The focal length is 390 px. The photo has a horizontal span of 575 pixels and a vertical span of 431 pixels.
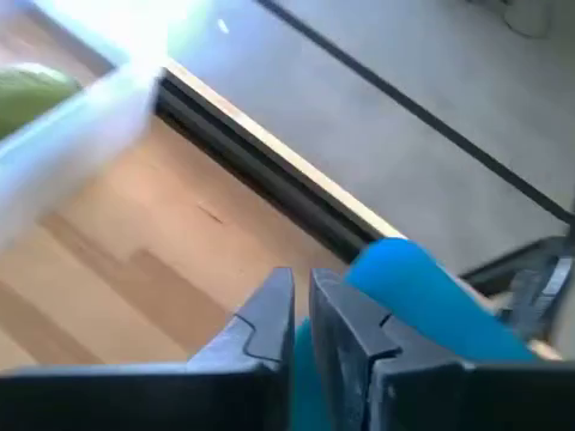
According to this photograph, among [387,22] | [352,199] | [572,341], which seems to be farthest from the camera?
[387,22]

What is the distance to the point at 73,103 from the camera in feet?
0.510

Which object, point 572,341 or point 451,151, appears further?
point 451,151

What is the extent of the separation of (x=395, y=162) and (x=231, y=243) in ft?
4.501

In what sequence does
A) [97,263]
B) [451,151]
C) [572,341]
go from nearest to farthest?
[97,263] < [572,341] < [451,151]

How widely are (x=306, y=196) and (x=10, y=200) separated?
148mm

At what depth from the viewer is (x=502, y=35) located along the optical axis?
2.161 meters

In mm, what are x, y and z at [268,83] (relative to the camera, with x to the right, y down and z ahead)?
(-72, -504, 1482)

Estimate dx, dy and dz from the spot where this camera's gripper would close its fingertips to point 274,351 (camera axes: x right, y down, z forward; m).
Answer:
(-0.008, 0.002, -0.049)

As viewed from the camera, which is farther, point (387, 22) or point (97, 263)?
point (387, 22)

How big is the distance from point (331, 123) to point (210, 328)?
1.365 m

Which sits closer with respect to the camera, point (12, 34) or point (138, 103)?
point (138, 103)

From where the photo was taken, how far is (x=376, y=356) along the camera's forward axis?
0.201 ft

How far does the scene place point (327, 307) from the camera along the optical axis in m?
0.083

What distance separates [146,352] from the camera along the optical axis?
183 mm

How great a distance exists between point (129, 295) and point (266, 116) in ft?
4.205

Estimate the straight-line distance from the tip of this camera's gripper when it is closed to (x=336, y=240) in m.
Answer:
0.125

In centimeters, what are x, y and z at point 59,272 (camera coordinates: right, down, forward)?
(-11.3, 2.8, 18.7)

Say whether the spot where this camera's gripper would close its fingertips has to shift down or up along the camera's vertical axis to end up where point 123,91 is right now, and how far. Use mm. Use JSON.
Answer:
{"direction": "up", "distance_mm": 77}

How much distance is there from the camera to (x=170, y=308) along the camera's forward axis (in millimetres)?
195

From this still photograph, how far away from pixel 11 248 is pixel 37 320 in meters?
0.039

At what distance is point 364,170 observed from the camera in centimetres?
143.7

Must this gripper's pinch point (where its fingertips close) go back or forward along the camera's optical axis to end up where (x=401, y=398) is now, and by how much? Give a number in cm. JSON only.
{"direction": "back", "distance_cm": 5.8}

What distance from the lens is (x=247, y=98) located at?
4.661 ft

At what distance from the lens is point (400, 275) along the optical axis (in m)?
0.169

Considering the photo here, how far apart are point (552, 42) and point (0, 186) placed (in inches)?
112.66

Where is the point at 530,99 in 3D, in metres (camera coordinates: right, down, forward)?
(1.187, -0.567, 1.952)
